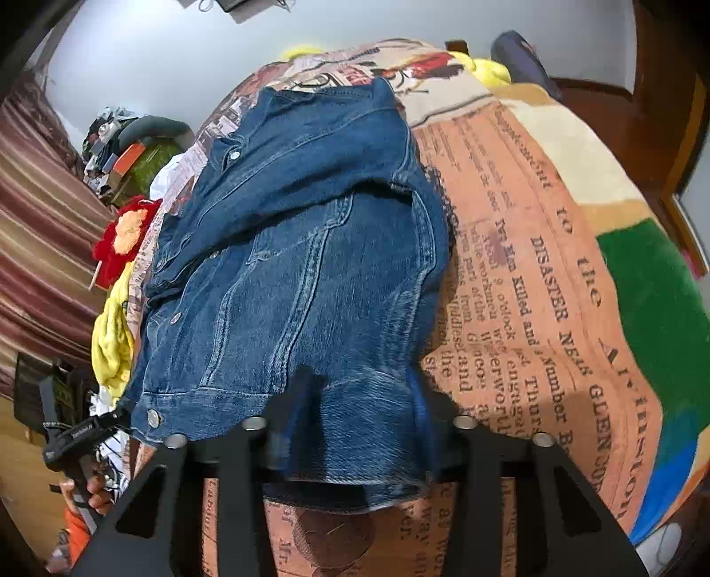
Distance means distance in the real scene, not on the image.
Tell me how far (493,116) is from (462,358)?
27.8 centimetres

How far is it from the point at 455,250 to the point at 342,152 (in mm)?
149

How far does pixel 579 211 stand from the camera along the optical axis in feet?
0.505

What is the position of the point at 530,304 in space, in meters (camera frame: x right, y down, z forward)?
(0.110, 0.003, 0.150)

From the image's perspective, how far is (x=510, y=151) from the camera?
7.97 inches

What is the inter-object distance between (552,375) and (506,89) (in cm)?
37.4

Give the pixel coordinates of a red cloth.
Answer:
[121,239]

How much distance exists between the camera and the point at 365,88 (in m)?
0.306

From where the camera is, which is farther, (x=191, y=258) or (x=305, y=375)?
(x=191, y=258)

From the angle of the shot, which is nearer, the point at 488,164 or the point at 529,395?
the point at 529,395

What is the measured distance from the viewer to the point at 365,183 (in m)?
0.230

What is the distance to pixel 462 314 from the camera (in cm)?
16.7

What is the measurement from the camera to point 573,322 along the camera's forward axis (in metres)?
0.130

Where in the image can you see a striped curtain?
(40,248)

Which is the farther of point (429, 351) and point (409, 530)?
point (429, 351)

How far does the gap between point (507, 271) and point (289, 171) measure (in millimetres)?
231

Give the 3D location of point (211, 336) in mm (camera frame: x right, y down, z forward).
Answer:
(-111, 28, 185)

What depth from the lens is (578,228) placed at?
0.150 metres

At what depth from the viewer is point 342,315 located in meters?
0.160

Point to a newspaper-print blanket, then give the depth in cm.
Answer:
(524, 275), 16.0 cm
